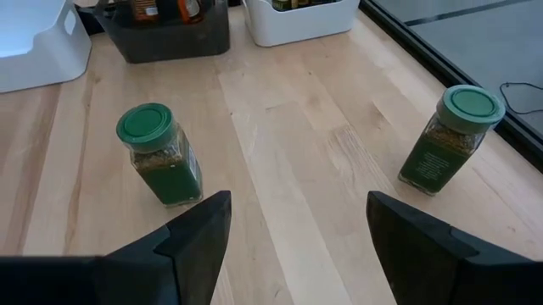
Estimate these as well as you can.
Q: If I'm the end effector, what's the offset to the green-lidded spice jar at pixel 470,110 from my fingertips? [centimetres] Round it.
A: right by 14 centimeters, up by 1 centimeter, forward by 11 centimeters
